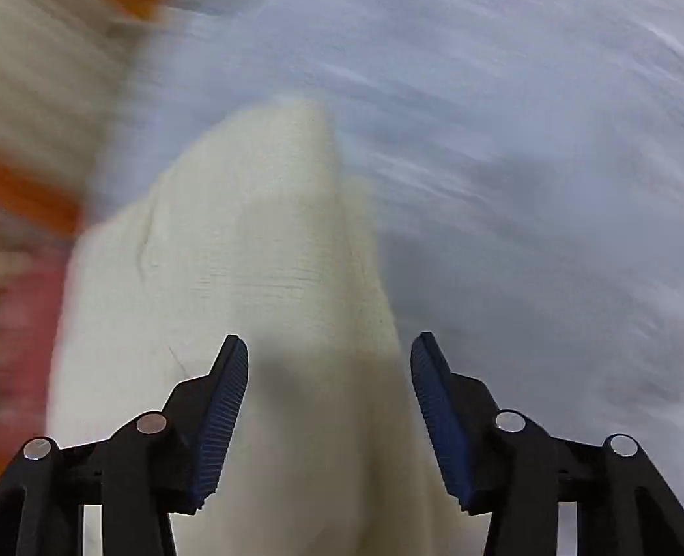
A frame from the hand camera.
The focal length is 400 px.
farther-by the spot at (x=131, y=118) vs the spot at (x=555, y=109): 50 cm
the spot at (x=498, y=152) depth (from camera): 27 cm
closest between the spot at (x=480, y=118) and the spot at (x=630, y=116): the spot at (x=630, y=116)
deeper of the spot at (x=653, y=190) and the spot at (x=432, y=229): the spot at (x=432, y=229)
